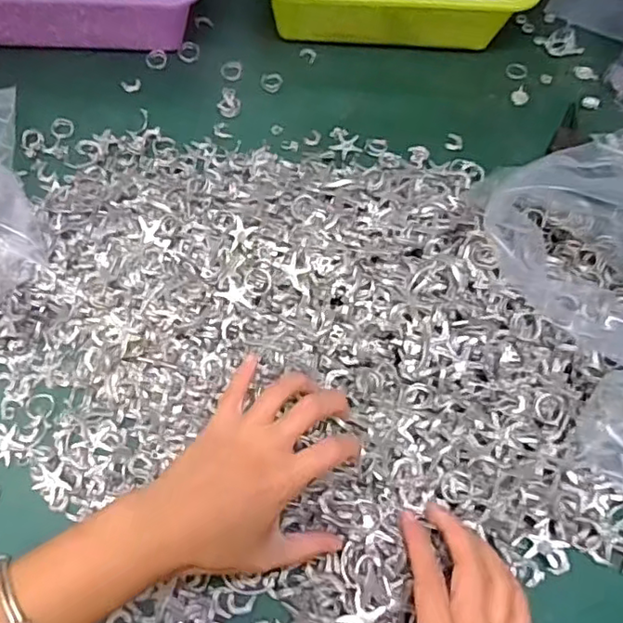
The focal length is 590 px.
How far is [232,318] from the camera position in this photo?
431 mm

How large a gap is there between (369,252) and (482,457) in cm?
16.4

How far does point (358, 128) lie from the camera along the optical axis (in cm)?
58.0

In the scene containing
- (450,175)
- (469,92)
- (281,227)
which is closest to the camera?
(281,227)

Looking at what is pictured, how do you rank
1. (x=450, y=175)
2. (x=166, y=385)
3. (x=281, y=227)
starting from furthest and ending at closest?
(x=450, y=175), (x=281, y=227), (x=166, y=385)

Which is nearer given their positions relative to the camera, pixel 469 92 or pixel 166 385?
pixel 166 385

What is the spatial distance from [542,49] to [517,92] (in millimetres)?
72

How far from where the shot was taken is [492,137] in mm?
590

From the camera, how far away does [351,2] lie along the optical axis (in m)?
0.593

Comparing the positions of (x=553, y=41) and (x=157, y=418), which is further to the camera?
(x=553, y=41)

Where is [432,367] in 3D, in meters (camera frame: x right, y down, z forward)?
(0.077, 0.038, 0.412)

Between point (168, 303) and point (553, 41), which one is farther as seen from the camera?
point (553, 41)

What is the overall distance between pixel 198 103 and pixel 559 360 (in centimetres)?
39.1

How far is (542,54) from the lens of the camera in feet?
2.128

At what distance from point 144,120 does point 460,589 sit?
47.0 cm

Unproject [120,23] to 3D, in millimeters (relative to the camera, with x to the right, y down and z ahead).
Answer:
(-199, -296, 593)

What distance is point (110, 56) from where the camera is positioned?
0.600m

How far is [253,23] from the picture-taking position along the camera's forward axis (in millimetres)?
632

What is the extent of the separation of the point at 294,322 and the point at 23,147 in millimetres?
316

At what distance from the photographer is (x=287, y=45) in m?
0.623

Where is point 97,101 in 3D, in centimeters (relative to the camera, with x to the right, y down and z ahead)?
(-21.5, -20.8, 56.6)

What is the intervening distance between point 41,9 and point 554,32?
0.523m

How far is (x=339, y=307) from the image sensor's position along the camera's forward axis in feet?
1.449
